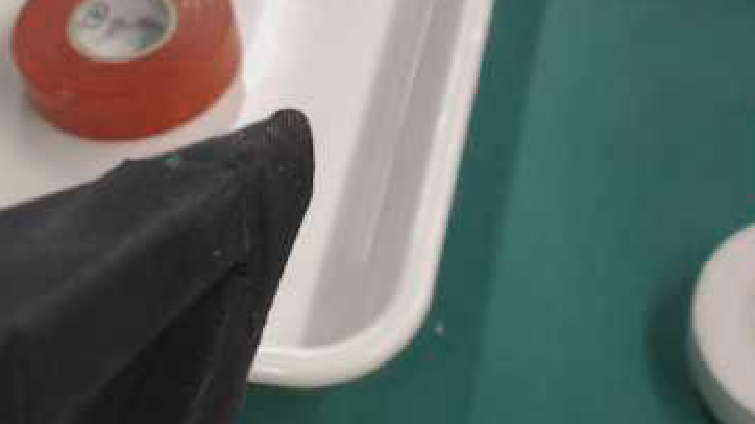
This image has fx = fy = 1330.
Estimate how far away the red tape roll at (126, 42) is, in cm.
43.1
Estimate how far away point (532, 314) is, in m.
0.408
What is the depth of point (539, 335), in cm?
40.3
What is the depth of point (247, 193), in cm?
14.2
